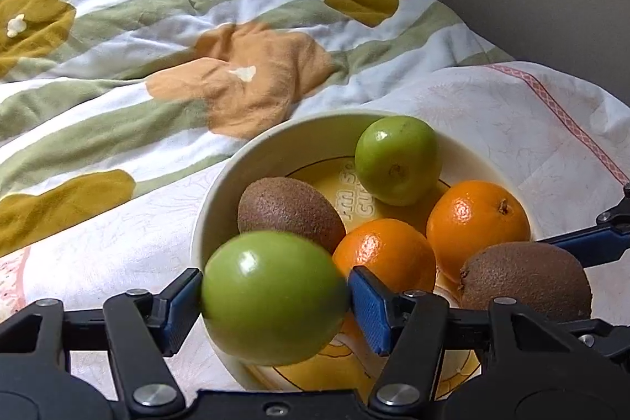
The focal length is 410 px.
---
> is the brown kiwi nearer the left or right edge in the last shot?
right
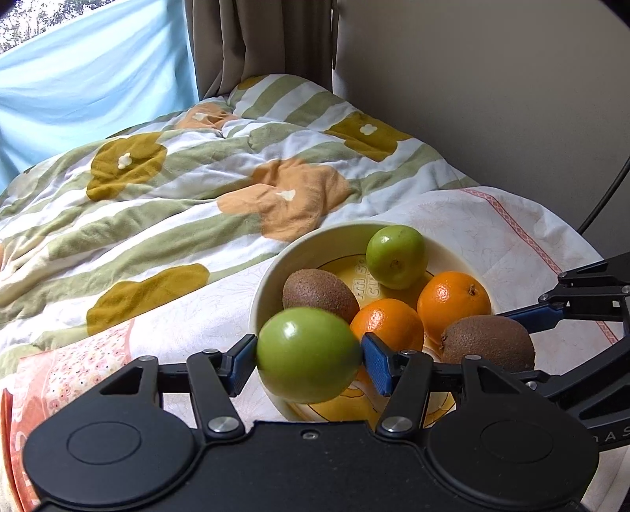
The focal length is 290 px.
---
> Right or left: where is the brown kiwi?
right
